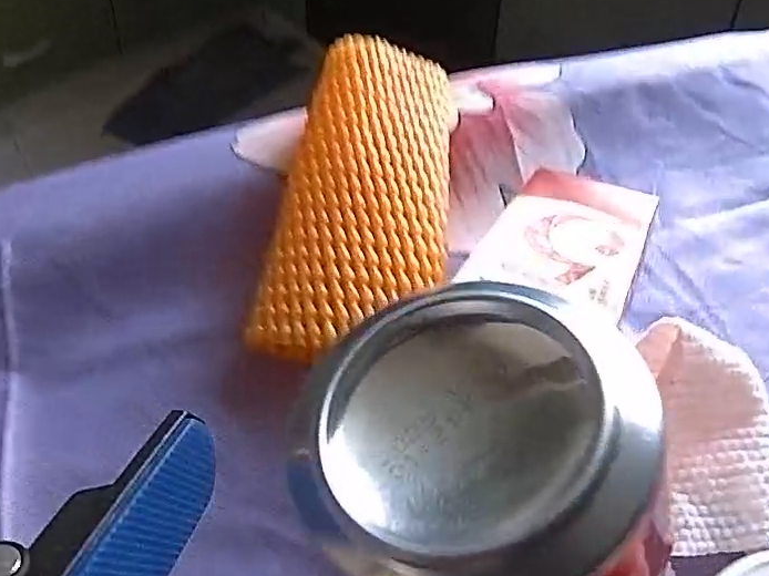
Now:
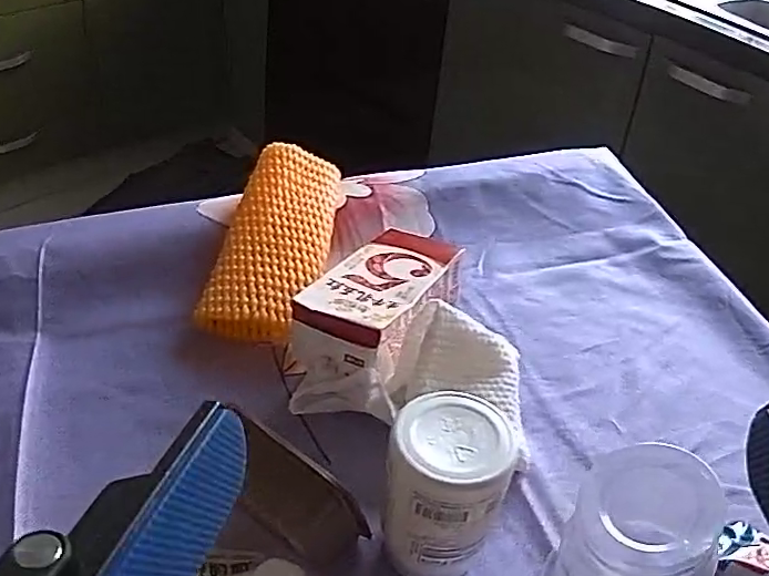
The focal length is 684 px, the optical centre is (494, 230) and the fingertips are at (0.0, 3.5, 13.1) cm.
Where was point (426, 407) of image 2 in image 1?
out of view
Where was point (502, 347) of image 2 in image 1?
[751, 377]
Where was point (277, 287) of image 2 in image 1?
[376, 282]
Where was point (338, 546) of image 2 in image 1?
out of view
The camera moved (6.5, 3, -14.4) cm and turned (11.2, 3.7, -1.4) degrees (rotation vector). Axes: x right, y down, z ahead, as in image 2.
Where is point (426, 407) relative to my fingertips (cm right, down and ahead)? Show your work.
In image 1: out of view, so can't triangulate
Estimated depth ≈ 24.5 cm
Right of the camera ≈ -2.5 cm
Down from the camera ≈ 6.5 cm
Offset = (right, down, depth) − fingertips = (-2.5, 6.5, 24.5) − (0.0, 3.5, 13.1) = (-2.5, 3.0, 11.4) cm
Is that point where the fingertips would close? no
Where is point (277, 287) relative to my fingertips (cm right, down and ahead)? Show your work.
In image 1: (376, 282)
Lens distortion: small
Without the rotation = (376, 282) rotated by (-11.2, -3.7, 1.4) degrees = (322, 418)
Shift in y = 418 − 287 = 131 px
Pixels from centre = 418 − 230 = 188 px
Depth = (focal length × move down − pixels from centre × move ahead) ÷ shift = (684 × 3 − 188 × (-14.4)) ÷ 131 = (2052 − (-2707.2)) ÷ 131 = 4759.2 ÷ 131 = 36.3 cm
Right of the camera ≈ -11.9 cm
Down from the camera ≈ 3.1 cm
Offset = (right, down, depth) − fingertips = (-11.9, 3.1, 36.3) − (0.0, 3.5, 13.1) = (-11.9, -0.4, 23.2) cm
Is that point where the fingertips would close? no
